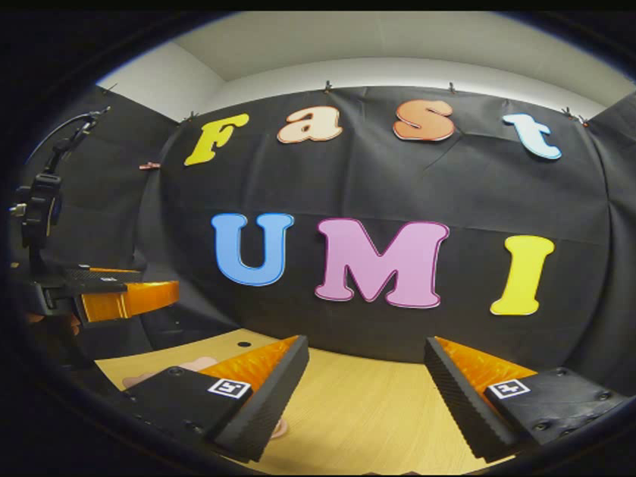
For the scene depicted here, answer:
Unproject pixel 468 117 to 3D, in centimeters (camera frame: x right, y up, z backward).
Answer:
(43.3, 45.9, -49.3)

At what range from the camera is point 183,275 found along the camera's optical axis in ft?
2.54

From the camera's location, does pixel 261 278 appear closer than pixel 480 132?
No

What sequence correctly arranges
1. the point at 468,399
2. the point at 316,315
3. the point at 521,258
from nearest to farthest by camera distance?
the point at 468,399 < the point at 521,258 < the point at 316,315

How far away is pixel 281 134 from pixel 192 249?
0.56 m

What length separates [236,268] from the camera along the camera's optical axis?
77.8cm

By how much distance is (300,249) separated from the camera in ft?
2.33

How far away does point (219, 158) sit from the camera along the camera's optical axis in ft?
2.44

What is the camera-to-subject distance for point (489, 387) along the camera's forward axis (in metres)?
0.05

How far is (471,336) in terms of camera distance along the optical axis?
1.696 ft

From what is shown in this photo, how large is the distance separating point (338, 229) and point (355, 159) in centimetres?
24.0

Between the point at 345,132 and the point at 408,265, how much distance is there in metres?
0.50

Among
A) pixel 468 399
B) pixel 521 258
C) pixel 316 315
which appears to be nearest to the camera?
pixel 468 399

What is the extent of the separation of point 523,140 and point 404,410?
3.288 feet

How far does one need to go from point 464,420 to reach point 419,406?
0.60 metres

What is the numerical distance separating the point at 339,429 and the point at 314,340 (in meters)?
0.39

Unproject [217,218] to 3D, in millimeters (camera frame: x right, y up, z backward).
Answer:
(-364, 91, -759)

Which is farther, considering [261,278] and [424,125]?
[261,278]

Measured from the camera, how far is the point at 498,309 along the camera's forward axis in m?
0.48

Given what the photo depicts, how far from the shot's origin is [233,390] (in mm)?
65

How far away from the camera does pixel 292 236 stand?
71.7cm

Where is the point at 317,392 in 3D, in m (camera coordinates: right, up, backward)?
(-0.031, -0.517, -0.540)
